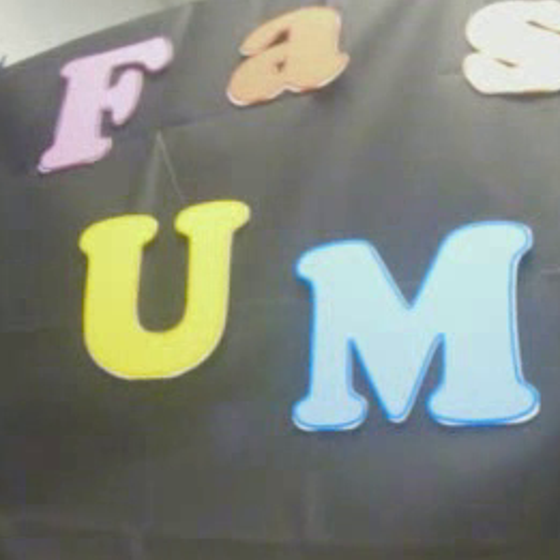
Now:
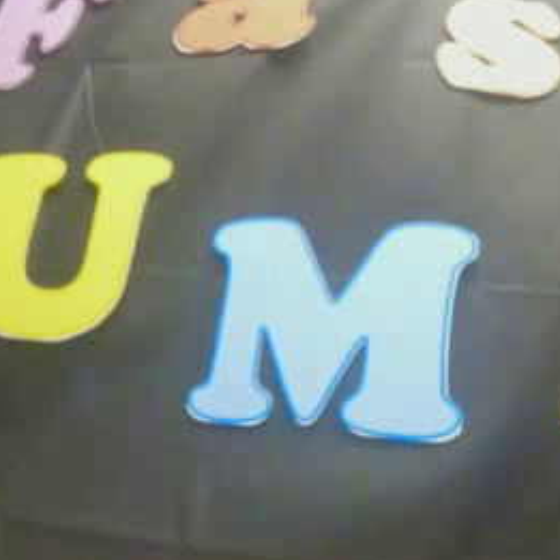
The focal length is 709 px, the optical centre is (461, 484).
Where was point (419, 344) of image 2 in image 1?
[490, 334]
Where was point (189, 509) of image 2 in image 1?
[307, 507]
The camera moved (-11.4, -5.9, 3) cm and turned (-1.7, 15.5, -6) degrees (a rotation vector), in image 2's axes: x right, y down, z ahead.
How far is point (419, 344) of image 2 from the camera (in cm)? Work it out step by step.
Same point in image 1: (490, 334)
Lens distortion: too large to triangulate
Depth: about 77.7 cm
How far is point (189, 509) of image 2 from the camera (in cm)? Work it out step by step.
Same point in image 1: (307, 507)
Lens distortion: too large to triangulate
Depth: about 77.5 cm
